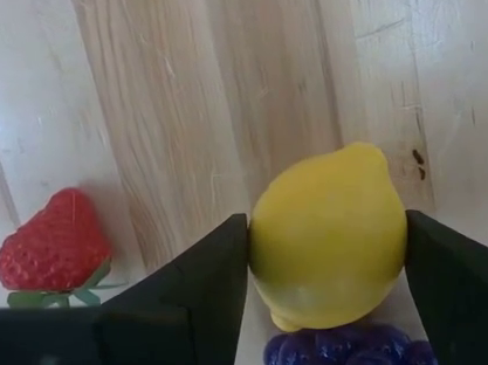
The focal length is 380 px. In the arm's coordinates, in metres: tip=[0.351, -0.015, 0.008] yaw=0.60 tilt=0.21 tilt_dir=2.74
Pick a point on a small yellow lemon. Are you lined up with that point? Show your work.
Small yellow lemon: pixel (328, 235)
Spot straight below the gripper: (326, 226)
Gap right in the picture: about 0.001 m
Gap up in the picture: about 0.003 m
Picture right, in the arm's axes = (cos(yaw), sin(yaw)) = (cos(0.60), sin(0.60)) = (0.825, 0.565)
Picture up, in the arm's axes = (-sin(yaw), cos(yaw)) = (-0.565, 0.825)
Move = gap right * picture right + gap up * picture up = 0.001 * (0.825, 0.565) + 0.003 * (-0.565, 0.825) = (-0.001, 0.003) m
Goal = tip + move = (0.351, -0.015) + (-0.001, 0.003) = (0.350, -0.012) m
Distance to move = sqrt((-0.001)^2 + 0.003^2) = 0.003 m
Lined up (within 0.02 m)? 0.003 < 0.02, so yes
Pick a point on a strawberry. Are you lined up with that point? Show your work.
Strawberry: pixel (53, 246)
Spot straight below the gripper: (326, 226)
Gap right in the picture: about -0.081 m
Gap up in the picture: about -0.009 m
Picture right, in the arm's axes = (cos(yaw), sin(yaw)) = (cos(0.60), sin(0.60)) = (0.825, 0.565)
Picture up, in the arm's axes = (-sin(yaw), cos(yaw)) = (-0.565, 0.825)
Move = gap right * picture right + gap up * picture up = -0.081 * (0.825, 0.565) + (-0.009) * (-0.565, 0.825) = (-0.062, -0.053) m
Goal = tip + move = (0.351, -0.015) + (-0.062, -0.053) = (0.289, -0.068) m
Distance to move = sqrt((-0.062)^2 + (-0.053)^2) = 0.082 m
Lined up (within 0.02 m)? 0.082 >= 0.02, so no
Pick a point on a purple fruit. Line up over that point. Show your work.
Purple fruit: pixel (346, 350)
Spot straight below the gripper: (326, 226)
Gap right in the picture: about 0.008 m
Gap up in the picture: about -0.040 m
Picture right, in the arm's axes = (cos(yaw), sin(yaw)) = (cos(0.60), sin(0.60)) = (0.825, 0.565)
Picture up, in the arm's axes = (-sin(yaw), cos(yaw)) = (-0.565, 0.825)
Move = gap right * picture right + gap up * picture up = 0.008 * (0.825, 0.565) + (-0.040) * (-0.565, 0.825) = (0.029, -0.028) m
Goal = tip + move = (0.351, -0.015) + (0.029, -0.028) = (0.380, -0.043) m
Distance to move = sqrt(0.029^2 + (-0.028)^2) = 0.040 m
Already lined up (within 0.02 m)? 0.040 >= 0.02, so no
